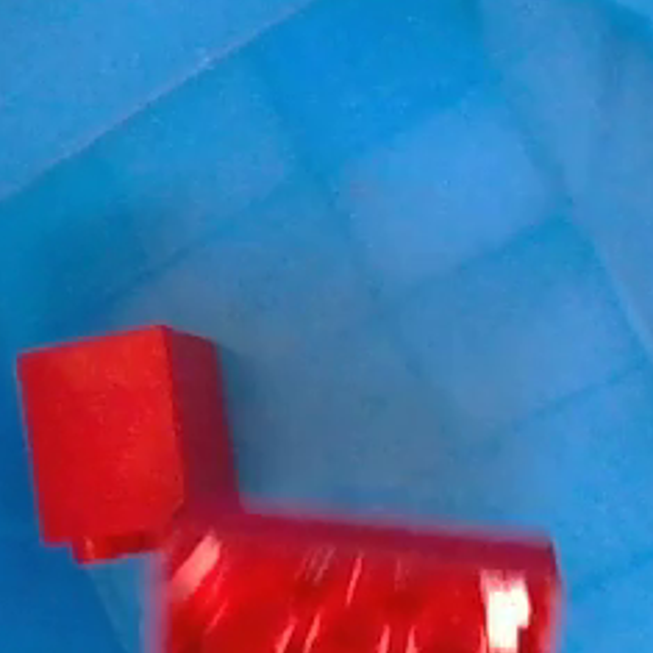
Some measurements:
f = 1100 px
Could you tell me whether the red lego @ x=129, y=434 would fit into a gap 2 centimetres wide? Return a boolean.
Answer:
False
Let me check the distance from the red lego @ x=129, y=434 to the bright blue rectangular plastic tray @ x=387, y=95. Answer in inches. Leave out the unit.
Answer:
3.5
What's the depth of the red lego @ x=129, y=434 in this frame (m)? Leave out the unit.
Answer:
0.207
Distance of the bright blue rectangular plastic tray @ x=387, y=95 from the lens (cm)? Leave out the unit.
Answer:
22.3
